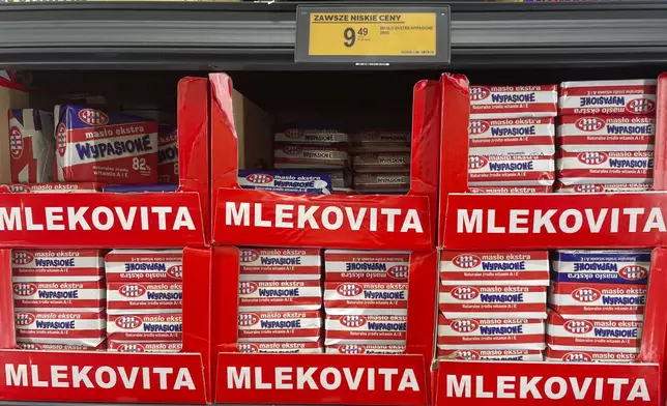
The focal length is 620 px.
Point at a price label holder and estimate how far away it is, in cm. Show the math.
Position in the image: (373, 34)
Edge pixels: (296, 34), (447, 34)
Span in the image = 447 - 296 = 151 px
Physical span ≈ 13.6 cm
Depth = focal length × physical span / span in the image = 620 × 13.6 / 151 = 55.8 cm
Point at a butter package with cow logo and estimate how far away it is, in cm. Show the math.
Position in the image: (490, 334)
Edge pixels: (438, 332), (543, 335)
Span in the image = √((543 - 438)² + (335 - 332)²) = 105 px
Physical span ≈ 10.1 cm
Depth = focal length × physical span / span in the image = 620 × 10.1 / 105 = 59.6 cm
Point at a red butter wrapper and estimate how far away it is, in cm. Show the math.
Position in the image: (493, 301)
Edge pixels: (440, 300), (546, 302)
Span in the image = √((546 - 440)² + (302 - 300)²) = 106 px
Physical span ≈ 10.2 cm
Depth = focal length × physical span / span in the image = 620 × 10.2 / 106 = 59.7 cm
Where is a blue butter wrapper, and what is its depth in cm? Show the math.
Position in the image: (601, 265)
Edge pixels: (551, 265), (649, 266)
Span in the image = √((649 - 551)² + (266 - 265)²) = 98 px
Physical span ≈ 9.3 cm
Depth = focal length × physical span / span in the image = 620 × 9.3 / 98 = 58.8 cm
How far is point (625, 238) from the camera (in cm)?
57.1
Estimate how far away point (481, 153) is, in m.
0.587
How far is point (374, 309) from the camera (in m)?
0.606
